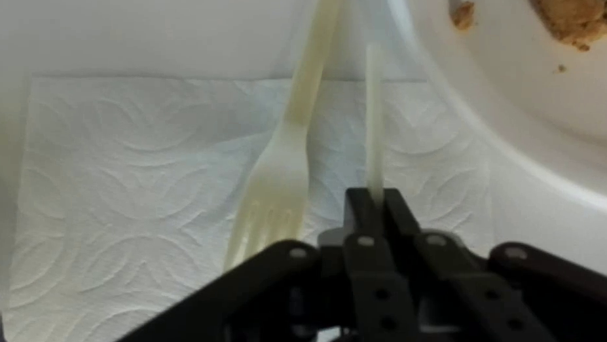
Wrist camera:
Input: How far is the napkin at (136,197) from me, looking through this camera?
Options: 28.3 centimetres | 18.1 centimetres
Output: 18.1 centimetres
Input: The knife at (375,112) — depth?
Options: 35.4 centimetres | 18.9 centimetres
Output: 18.9 centimetres
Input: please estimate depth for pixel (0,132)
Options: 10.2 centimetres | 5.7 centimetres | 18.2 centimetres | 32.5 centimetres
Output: 18.2 centimetres
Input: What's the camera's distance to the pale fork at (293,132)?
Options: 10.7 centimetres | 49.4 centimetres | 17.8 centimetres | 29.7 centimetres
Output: 17.8 centimetres
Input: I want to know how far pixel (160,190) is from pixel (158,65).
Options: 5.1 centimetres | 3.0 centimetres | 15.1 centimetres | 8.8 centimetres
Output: 5.1 centimetres
